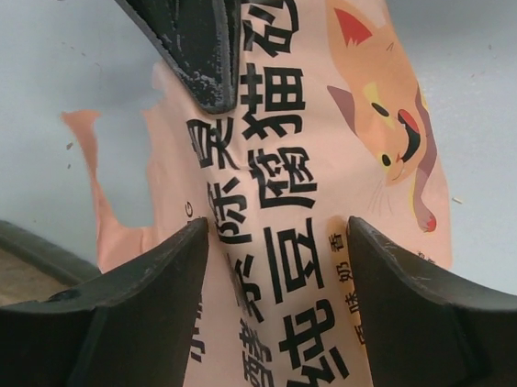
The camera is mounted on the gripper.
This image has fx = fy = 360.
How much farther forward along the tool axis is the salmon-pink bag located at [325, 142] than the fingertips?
For the fingertips to be even with the salmon-pink bag, the arm must advance 1.9 centimetres.

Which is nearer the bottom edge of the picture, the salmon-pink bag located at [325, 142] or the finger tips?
The finger tips are closer to the bottom edge than the salmon-pink bag located at [325, 142].

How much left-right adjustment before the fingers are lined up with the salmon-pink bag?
The lateral offset of the salmon-pink bag from the gripper fingertips is 1.9 centimetres right.

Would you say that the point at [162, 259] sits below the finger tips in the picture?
Yes.

